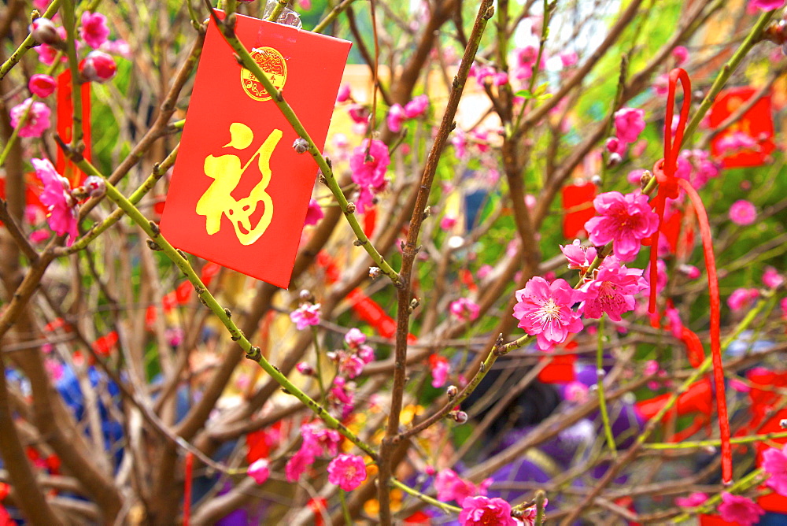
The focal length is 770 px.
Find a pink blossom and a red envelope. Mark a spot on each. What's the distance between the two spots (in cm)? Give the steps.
Pink blossom: at (57, 200), depth ≈ 36.7 cm
Red envelope: at (253, 150), depth ≈ 39.7 cm
Difference across the image ≈ 9.3 cm
Depth difference = 39.7 - 36.7 = 3.0 cm
Straight-line distance = √(difference across the image² + depth difference²) = √(9.3² + 3.0²) = 9.8 cm
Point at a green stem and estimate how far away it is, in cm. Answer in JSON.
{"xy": [217, 307], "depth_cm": 37.3}
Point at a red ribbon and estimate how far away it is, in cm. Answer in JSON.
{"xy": [705, 231], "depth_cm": 32.7}
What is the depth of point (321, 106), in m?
0.40
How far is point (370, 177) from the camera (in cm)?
48.0
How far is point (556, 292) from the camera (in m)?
0.35
